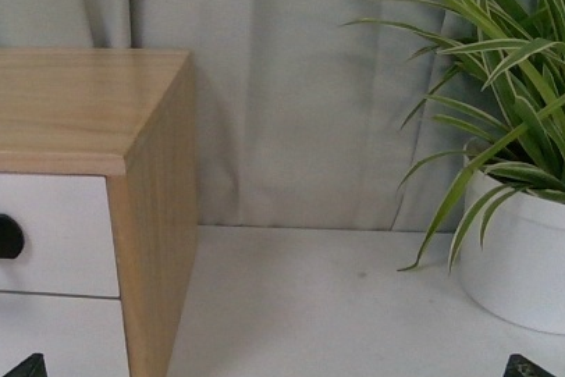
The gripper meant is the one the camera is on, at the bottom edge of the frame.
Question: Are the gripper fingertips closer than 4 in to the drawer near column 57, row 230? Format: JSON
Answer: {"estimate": false}

